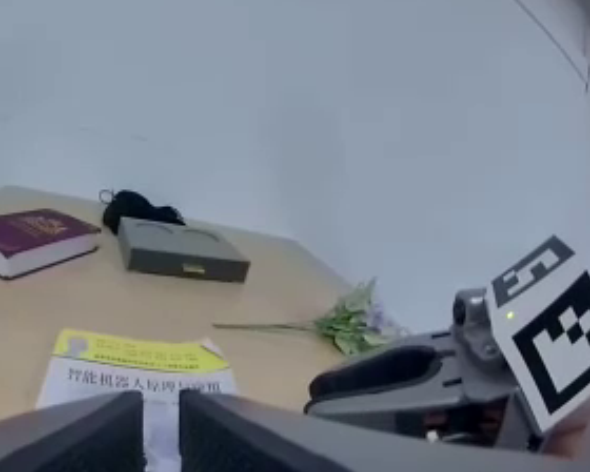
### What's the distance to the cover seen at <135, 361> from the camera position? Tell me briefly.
Depth: 27.7 centimetres.

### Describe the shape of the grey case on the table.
Flat and rectangular

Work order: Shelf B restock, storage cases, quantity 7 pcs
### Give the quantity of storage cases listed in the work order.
7 pcs

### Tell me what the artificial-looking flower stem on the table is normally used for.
It is normally used for decoration.

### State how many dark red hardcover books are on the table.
There is one dark red hardcover book.

